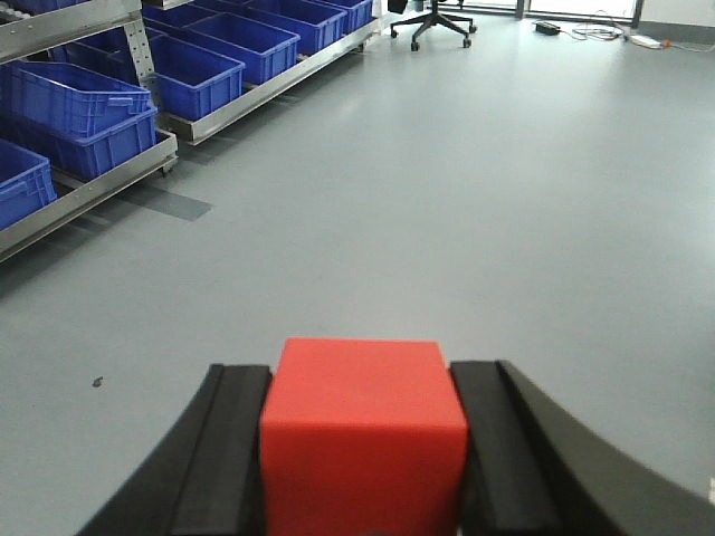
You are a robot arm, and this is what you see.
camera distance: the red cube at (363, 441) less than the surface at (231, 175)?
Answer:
Yes
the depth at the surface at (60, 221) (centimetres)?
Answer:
178.3 centimetres
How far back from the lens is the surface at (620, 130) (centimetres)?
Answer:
248.7 centimetres
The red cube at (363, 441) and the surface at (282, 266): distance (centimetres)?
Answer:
171.3 centimetres
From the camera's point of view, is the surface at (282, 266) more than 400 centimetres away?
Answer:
No
